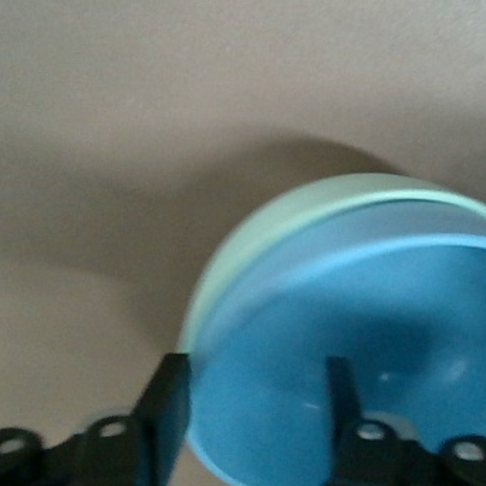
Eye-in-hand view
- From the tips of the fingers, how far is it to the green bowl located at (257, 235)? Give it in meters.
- around 0.05 m
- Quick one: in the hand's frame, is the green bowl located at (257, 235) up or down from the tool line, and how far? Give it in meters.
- up 0.05 m
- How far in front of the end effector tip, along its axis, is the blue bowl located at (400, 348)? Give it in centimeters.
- around 5 cm
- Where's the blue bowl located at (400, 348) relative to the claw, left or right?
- right
